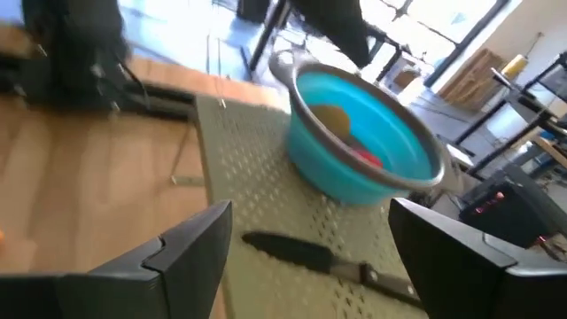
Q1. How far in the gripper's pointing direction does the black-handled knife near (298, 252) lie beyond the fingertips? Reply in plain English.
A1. Only counting the approach direction, the black-handled knife near (298, 252) is forward of the fingertip plane by 9.8 cm.

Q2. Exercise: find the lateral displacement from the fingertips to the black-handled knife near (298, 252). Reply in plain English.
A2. The off-center distance of the black-handled knife near (298, 252) from the gripper centerline is 0.3 cm left.

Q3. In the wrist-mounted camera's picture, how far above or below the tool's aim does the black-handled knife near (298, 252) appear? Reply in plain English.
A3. From the hand camera's perspective, the black-handled knife near (298, 252) is offset from the gripper centerline by 9.9 cm down.

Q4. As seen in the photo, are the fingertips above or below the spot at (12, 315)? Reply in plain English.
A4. The fingertips appear above the spot at (12, 315) in the photo.

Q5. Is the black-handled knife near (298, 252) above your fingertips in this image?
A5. No.

